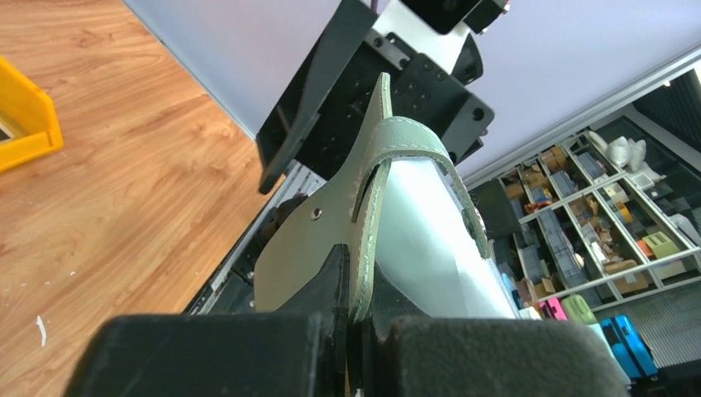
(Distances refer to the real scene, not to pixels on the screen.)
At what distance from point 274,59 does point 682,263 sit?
15.078 feet

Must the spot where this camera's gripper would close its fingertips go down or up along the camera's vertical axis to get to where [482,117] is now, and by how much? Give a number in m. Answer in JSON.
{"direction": "up", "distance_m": 0.069}

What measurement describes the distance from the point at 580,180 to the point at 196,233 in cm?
572.0

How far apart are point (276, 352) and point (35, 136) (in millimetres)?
569

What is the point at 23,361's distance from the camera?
1.205ft

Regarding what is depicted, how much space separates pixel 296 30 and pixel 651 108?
590.7 centimetres

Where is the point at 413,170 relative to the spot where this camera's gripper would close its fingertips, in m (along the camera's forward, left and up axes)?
(-0.020, -0.021, 0.030)

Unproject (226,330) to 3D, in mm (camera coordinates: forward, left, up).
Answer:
(33, 12, -12)

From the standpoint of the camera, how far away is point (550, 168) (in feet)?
18.621

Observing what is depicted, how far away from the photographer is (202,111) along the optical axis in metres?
0.760

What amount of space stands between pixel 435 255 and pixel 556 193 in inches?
226.49

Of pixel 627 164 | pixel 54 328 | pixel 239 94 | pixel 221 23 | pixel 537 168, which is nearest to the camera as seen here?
pixel 54 328

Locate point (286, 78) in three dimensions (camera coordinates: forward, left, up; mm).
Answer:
(844, 167, 294)

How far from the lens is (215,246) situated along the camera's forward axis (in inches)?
24.41

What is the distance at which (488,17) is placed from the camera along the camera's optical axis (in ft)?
0.682

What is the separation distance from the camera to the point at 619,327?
10.386ft

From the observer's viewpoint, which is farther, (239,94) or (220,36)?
(239,94)

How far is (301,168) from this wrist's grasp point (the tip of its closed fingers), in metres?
0.820

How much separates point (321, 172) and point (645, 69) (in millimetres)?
787

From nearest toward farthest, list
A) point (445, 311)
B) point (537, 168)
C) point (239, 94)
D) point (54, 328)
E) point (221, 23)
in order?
point (445, 311) → point (54, 328) → point (221, 23) → point (239, 94) → point (537, 168)

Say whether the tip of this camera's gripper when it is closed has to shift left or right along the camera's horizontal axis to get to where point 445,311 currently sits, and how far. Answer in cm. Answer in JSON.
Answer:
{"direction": "right", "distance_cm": 2.9}

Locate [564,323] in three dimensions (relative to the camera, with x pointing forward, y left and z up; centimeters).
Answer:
(3.3, -2.0, -1.2)

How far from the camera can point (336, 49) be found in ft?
0.621

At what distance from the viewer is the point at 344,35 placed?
0.628 feet

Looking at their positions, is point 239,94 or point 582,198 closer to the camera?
point 239,94

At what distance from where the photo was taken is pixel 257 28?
0.794m

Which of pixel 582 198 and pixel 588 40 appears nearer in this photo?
pixel 588 40
